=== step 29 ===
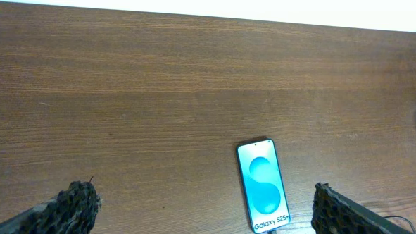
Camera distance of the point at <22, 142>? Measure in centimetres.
33.8 centimetres
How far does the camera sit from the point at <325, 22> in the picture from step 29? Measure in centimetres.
50.8 centimetres
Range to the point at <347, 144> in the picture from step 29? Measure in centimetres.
48.4 centimetres
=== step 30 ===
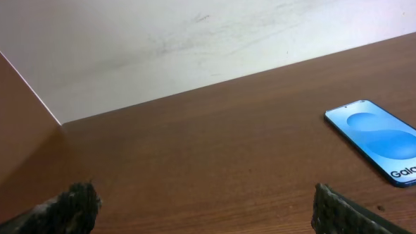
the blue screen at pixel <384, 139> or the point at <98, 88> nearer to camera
the blue screen at pixel <384, 139>
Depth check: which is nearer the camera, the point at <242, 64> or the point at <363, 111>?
the point at <363, 111>
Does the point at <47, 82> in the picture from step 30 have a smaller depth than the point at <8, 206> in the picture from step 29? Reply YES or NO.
NO
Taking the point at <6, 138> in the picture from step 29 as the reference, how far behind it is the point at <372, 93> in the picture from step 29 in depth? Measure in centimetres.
19.0 centimetres
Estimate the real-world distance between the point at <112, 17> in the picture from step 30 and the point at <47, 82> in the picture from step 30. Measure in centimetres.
29.0 centimetres
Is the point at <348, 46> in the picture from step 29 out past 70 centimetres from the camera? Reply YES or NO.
NO
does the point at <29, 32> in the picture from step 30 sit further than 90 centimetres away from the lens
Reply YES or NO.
NO
